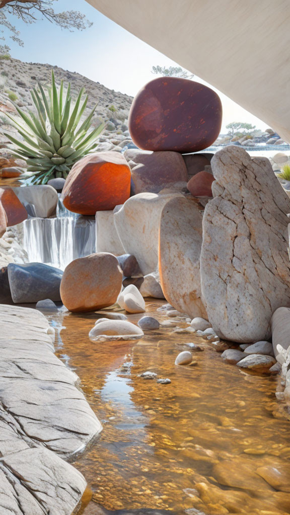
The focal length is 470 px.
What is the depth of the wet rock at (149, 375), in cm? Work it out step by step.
Edges: (139, 375), (157, 375)
Real span ~ 11.1 cm
Apparent span = 157 - 139 = 18 px
Distance from the camera = focal length * real span / apparent span = 470 * 11.1 / 18 = 289.8 cm
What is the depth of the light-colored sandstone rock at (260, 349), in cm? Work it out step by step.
Edges: (243, 350), (273, 352)
Real span ~ 20.2 cm
Apparent span = sqrt((273 - 243)**2 + (352 - 350)**2) = 30 px
Distance from the camera = focal length * real span / apparent span = 470 * 20.2 / 30 = 316.5 cm
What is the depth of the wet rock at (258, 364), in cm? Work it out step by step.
Edges: (240, 360), (273, 365)
Real span ~ 21.3 cm
Apparent span = sqrt((273 - 240)**2 + (365 - 360)**2) = 33 px
Distance from the camera = focal length * real span / apparent span = 470 * 21.3 / 33 = 303.4 cm
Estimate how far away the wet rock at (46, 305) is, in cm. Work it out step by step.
Edges: (35, 306), (56, 306)
Real span ~ 22.6 cm
Apparent span = 56 - 35 = 21 px
Distance from the camera = focal length * real span / apparent span = 470 * 22.6 / 21 = 505.8 cm
